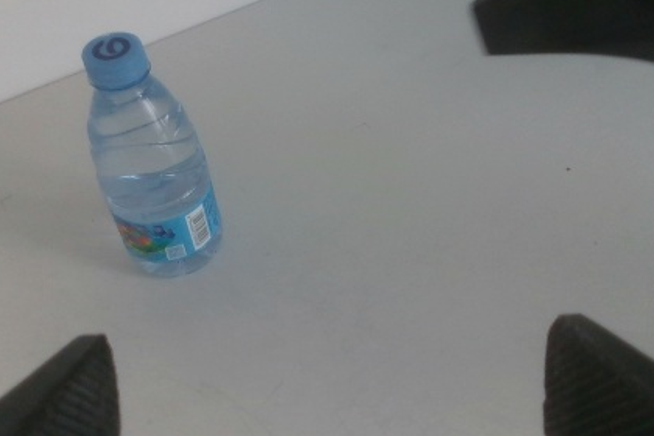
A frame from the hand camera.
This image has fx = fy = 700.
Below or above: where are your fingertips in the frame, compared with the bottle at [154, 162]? below
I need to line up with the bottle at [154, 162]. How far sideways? left: 9.6 centimetres
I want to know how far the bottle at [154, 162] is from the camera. 40.1 centimetres
